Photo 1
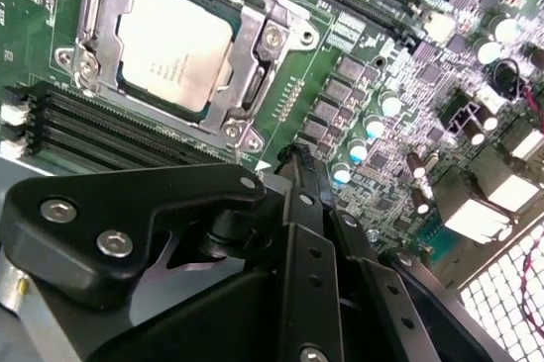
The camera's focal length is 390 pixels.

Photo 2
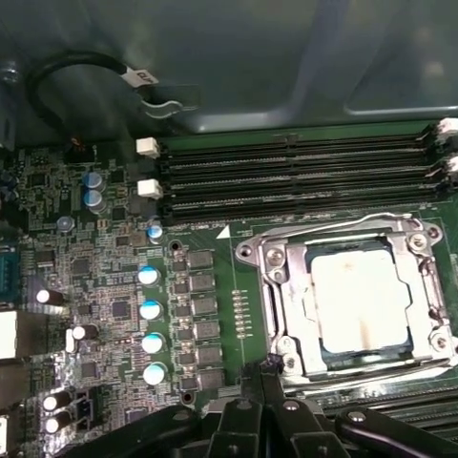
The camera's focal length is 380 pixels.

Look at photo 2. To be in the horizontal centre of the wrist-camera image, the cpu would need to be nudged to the left.
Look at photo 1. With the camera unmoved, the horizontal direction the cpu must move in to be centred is right.
